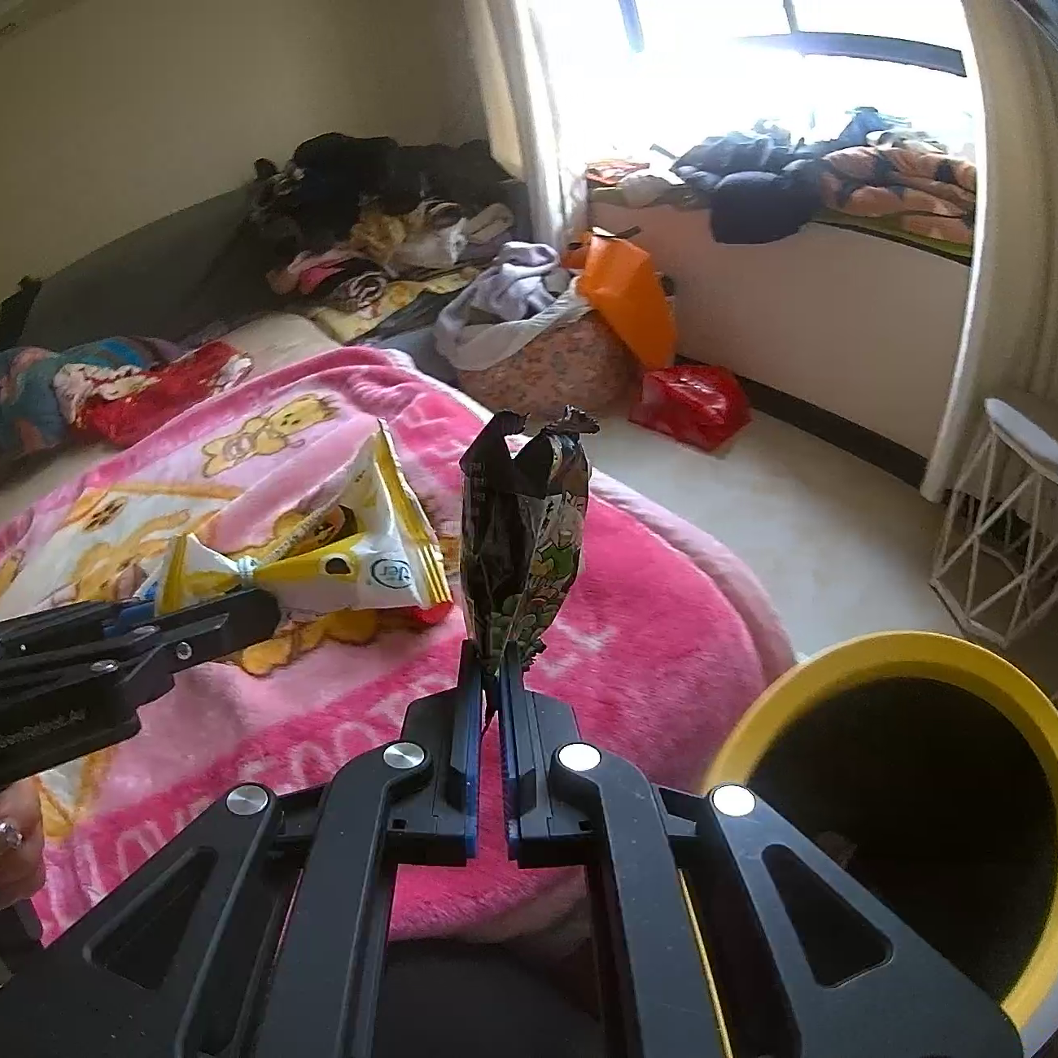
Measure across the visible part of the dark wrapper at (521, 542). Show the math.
Physical span: about 2.8 cm
Edge pixels: (461, 535), (582, 550)
Apparent span = sqrt((582 - 461)^2 + (550 - 535)^2) = 122 px
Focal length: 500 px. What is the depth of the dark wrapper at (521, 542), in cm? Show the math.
Depth = focal length * physical span / apparent span = 500 * 2.8 / 122 = 11.5 cm
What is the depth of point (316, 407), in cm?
67.1
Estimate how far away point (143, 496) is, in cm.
58.3
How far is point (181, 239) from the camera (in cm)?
162.0
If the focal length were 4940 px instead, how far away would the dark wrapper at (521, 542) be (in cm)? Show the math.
Depth = focal length * physical span / apparent span = 4940 * 2.8 / 122 = 113.4 cm
